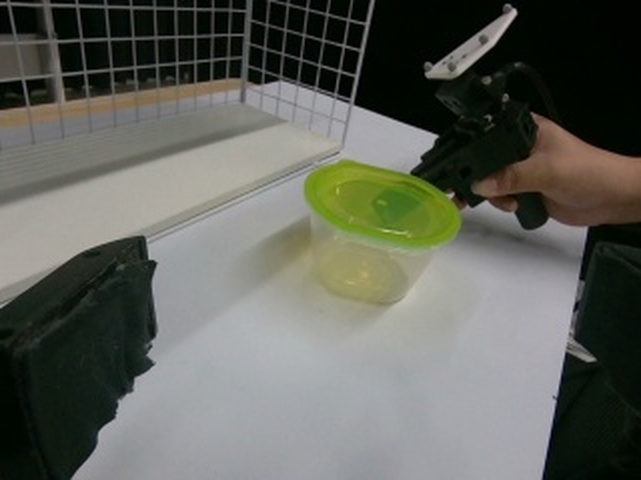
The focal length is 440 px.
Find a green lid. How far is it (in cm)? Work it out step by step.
Location: (375, 203)
Edges: (308, 181), (457, 228)
Span in pixels = √((457 - 308)² + (228 - 181)²) = 156 px
True span ≈ 10.1 cm
Depth = focal length × true span / span in pixels = 440 × 10.1 / 156 = 28.5 cm
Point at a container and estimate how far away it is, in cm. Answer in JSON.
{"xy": [369, 257], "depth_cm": 27.1}
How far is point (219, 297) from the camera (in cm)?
27.2
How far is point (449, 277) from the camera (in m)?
0.339
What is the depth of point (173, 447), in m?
0.188
